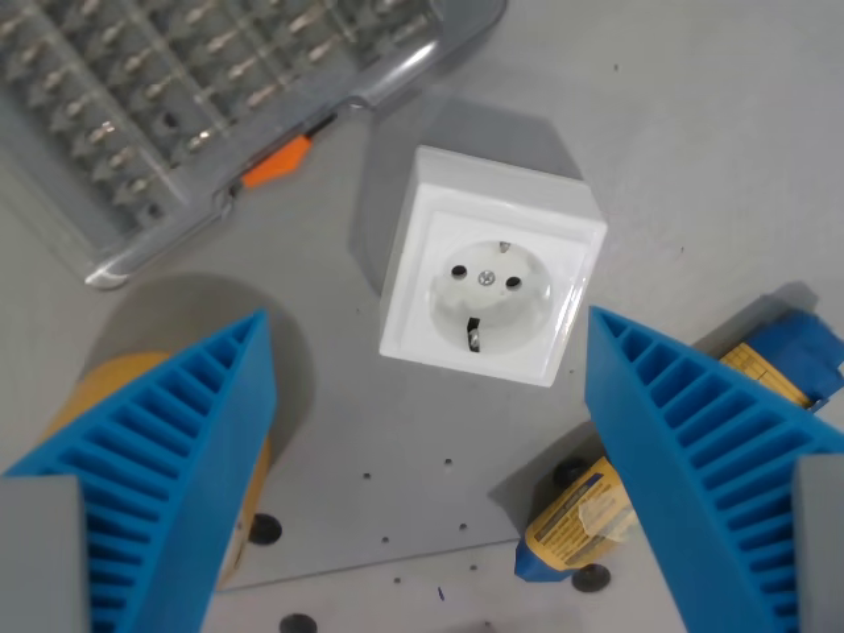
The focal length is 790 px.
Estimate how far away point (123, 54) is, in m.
0.252
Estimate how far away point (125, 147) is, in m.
0.264
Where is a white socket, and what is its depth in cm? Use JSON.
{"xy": [496, 244], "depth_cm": 26.1}
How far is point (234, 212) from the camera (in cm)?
29.2
